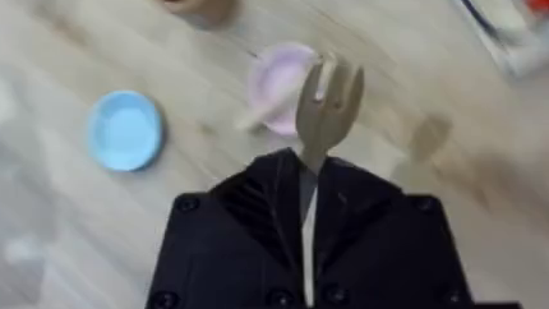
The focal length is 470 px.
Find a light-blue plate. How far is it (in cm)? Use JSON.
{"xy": [125, 129], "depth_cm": 46.0}
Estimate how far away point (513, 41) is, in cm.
35.4
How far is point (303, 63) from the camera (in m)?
0.417
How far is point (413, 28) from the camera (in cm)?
40.2
